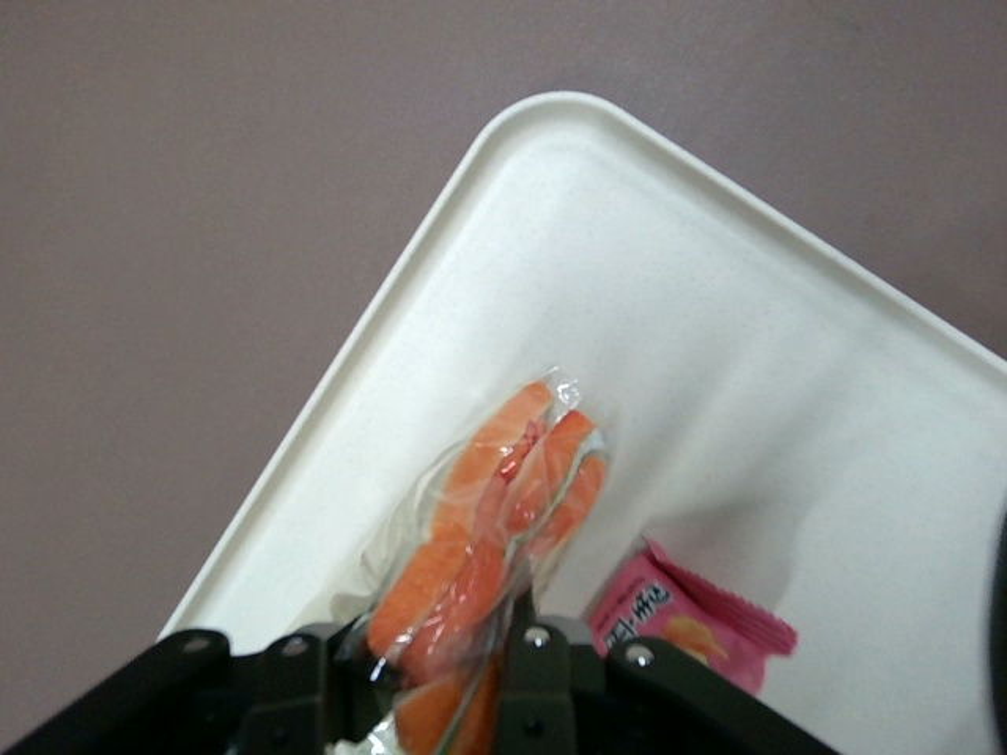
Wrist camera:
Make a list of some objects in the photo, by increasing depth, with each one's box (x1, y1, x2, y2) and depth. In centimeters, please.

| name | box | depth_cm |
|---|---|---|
| pink snack packet | [588, 538, 798, 694] | 19.0 |
| white tray | [165, 93, 1007, 755] | 20.5 |

